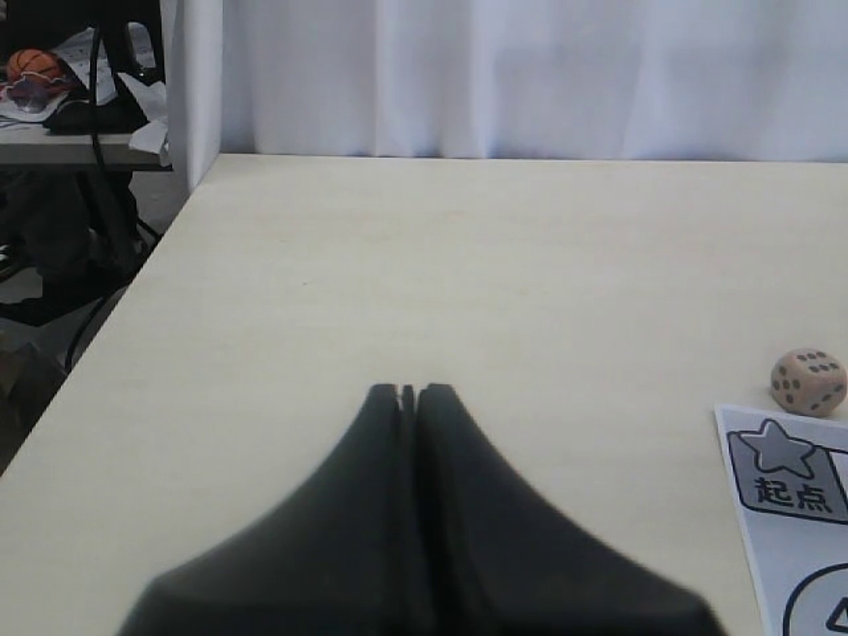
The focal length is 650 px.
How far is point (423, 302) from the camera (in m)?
0.475
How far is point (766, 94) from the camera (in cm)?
63.5
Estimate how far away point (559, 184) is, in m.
0.633
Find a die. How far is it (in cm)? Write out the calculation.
Location: (808, 382)
Edges: (808, 349), (808, 415)
Size in pixels = 415 − 349 = 66 px
Real size ≈ 3.7 cm
Distance from the camera = focal length × real size ÷ size in pixels = 650 × 3.7 ÷ 66 = 36.4 cm
